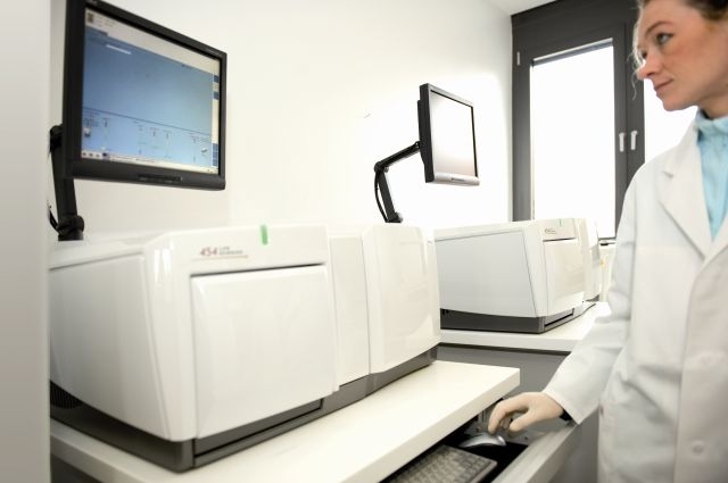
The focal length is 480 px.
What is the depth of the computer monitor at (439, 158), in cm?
131.3
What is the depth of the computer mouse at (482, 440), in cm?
88.9
